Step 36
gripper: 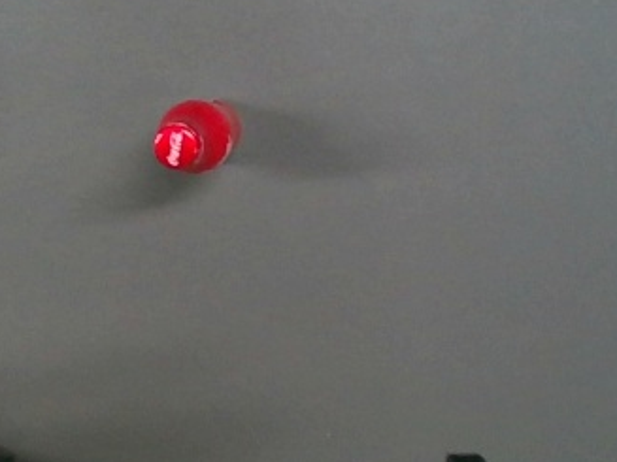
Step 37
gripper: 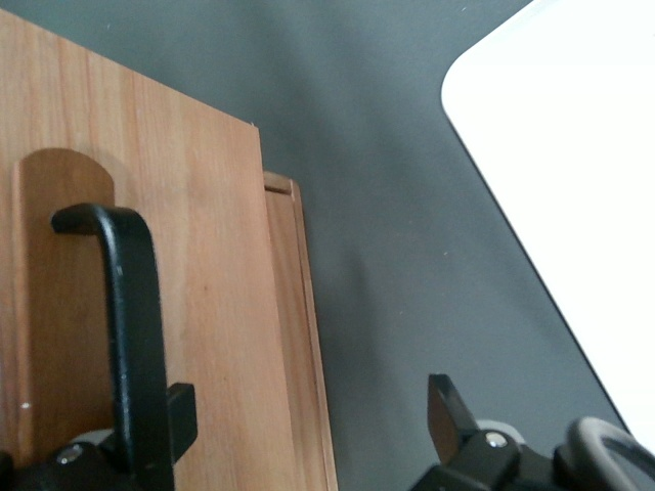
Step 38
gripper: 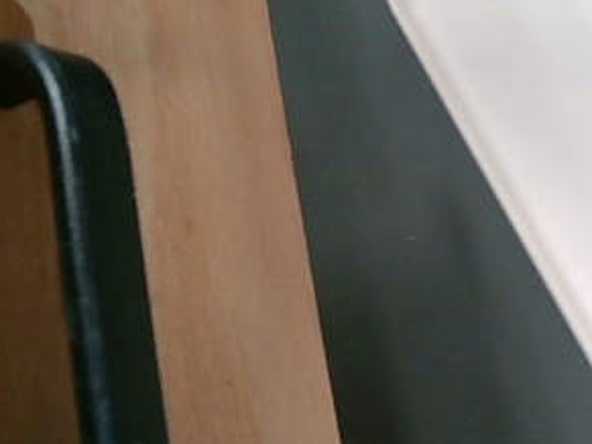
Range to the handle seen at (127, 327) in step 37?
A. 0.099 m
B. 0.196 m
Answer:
A.
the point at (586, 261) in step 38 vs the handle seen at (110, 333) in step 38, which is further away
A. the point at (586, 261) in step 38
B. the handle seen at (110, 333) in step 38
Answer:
A.
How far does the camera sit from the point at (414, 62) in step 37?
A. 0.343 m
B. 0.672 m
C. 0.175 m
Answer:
A.
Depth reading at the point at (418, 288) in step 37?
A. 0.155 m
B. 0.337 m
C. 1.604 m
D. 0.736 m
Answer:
B.
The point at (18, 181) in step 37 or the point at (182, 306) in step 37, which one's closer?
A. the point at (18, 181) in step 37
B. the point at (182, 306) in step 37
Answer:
A.
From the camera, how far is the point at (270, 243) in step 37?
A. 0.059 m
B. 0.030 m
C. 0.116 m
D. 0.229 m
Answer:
D.
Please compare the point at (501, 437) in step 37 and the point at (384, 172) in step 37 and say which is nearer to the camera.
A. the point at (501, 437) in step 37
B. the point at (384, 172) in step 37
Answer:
A.
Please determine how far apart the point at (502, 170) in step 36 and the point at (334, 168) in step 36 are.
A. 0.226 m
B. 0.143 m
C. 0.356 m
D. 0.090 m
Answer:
B.
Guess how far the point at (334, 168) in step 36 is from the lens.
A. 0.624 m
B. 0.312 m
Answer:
A.
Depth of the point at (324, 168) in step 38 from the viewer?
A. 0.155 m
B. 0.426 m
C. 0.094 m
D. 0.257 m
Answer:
B.
